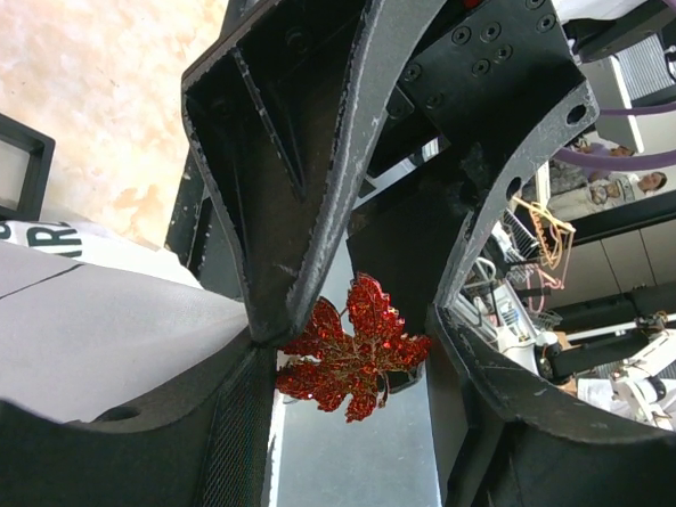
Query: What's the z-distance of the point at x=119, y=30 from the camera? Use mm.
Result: Its depth is about 455 mm.
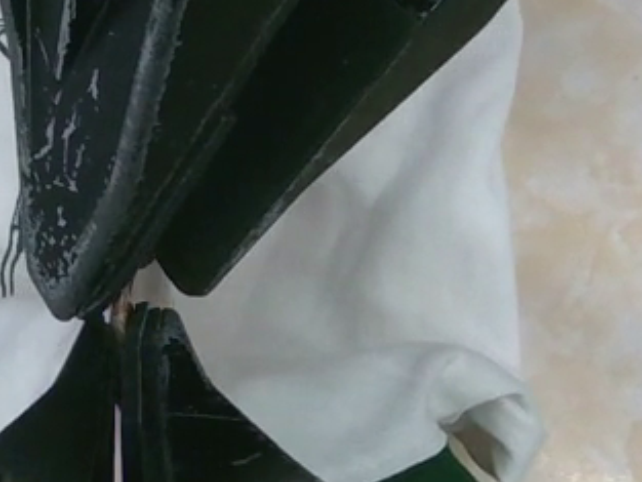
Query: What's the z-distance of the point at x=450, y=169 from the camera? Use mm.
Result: Its depth is about 283 mm.
